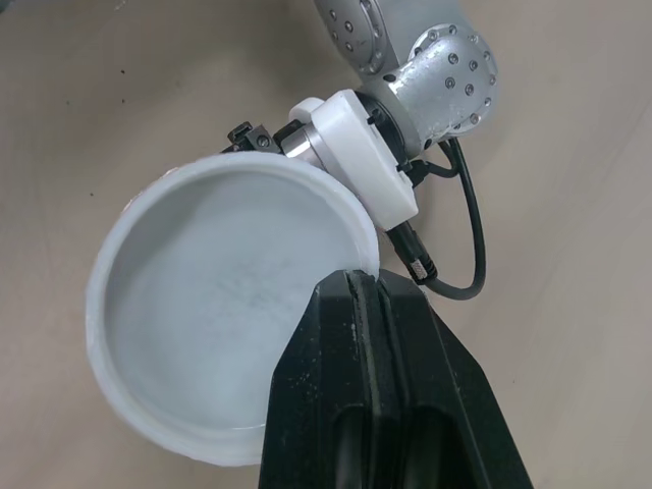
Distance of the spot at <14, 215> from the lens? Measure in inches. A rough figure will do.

7 inches

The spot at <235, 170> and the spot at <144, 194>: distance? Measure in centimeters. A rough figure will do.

2 centimeters

